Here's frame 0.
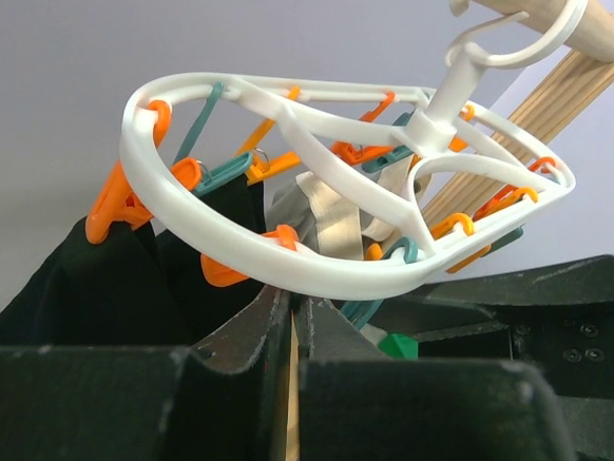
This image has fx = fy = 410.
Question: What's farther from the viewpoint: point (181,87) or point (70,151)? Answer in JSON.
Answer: {"value": "point (70,151)"}

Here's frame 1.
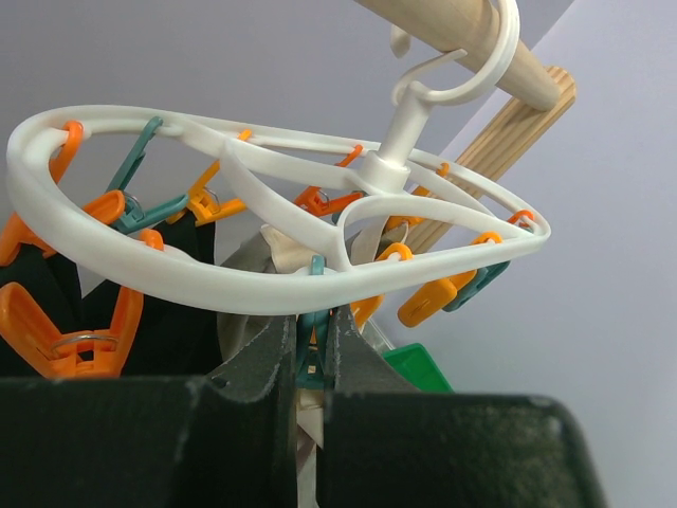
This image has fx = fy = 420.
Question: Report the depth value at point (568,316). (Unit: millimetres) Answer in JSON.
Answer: {"value_mm": 761}

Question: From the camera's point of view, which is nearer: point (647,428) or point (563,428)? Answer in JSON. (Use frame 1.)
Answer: {"value": "point (563,428)"}

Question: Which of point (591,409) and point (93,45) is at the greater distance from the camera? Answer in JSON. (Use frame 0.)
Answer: {"value": "point (93,45)"}

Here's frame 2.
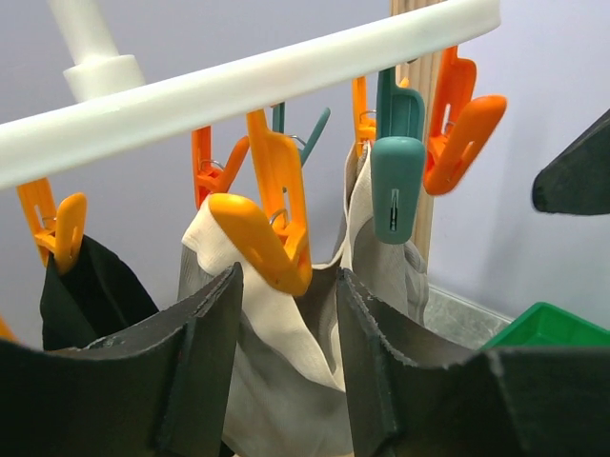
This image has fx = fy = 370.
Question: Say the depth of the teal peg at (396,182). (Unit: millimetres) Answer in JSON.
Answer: {"value_mm": 118}

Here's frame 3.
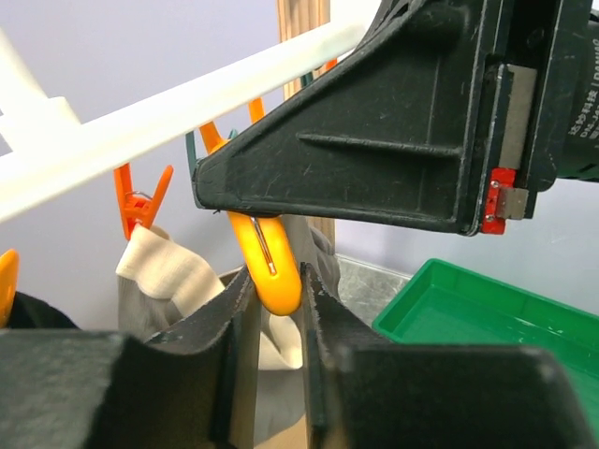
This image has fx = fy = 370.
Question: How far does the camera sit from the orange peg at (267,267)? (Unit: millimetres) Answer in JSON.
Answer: {"value_mm": 118}

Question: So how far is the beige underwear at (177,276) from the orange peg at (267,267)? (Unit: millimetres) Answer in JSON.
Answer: {"value_mm": 130}

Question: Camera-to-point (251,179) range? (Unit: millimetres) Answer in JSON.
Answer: {"value_mm": 106}

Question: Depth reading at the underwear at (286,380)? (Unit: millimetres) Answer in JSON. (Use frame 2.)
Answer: {"value_mm": 257}

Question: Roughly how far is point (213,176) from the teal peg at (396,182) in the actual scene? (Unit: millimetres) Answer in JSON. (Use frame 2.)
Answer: {"value_mm": 124}

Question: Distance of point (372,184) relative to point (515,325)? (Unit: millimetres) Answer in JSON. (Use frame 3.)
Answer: {"value_mm": 701}

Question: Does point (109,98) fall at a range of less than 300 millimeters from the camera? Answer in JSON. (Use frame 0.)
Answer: {"value": false}

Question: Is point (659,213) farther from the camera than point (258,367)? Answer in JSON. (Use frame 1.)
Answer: {"value": true}

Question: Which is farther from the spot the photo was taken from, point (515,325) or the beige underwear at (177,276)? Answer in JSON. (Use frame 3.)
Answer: {"value": "point (515,325)"}

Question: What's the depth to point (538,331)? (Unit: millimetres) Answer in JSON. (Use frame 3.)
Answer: {"value_mm": 651}

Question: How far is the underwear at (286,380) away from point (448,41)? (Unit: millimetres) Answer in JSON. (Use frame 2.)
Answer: {"value_mm": 223}

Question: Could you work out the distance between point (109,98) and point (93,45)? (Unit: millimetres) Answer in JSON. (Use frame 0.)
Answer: {"value_mm": 51}

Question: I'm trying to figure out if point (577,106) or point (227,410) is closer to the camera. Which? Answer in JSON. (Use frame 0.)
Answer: {"value": "point (227,410)"}

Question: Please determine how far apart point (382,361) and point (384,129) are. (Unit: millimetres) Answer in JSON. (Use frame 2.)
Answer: {"value_mm": 84}

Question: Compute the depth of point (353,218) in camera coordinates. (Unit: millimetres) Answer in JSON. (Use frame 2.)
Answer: {"value_mm": 219}

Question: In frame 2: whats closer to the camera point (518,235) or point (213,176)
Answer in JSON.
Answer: {"value": "point (213,176)"}

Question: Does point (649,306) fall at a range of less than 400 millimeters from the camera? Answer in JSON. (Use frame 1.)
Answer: {"value": false}

